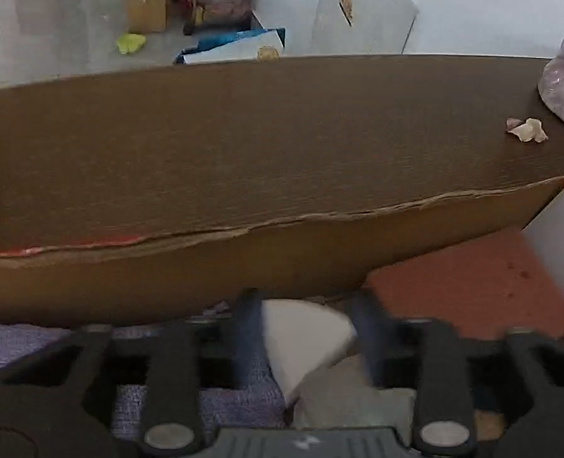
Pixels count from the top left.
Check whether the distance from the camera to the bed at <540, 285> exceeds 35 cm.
There isn't a bed in this view.

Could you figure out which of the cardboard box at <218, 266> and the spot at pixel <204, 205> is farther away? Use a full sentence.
Of the cardboard box at <218, 266> and the spot at pixel <204, 205>, the one sitting further away is the spot at pixel <204, 205>.

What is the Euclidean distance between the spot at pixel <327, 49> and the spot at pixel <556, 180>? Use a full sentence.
The direct distance between the spot at pixel <327, 49> and the spot at pixel <556, 180> works out to 116.3 cm.

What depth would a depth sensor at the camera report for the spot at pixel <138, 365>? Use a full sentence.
In this image, the depth of the spot at pixel <138, 365> is roughly 9.2 cm.

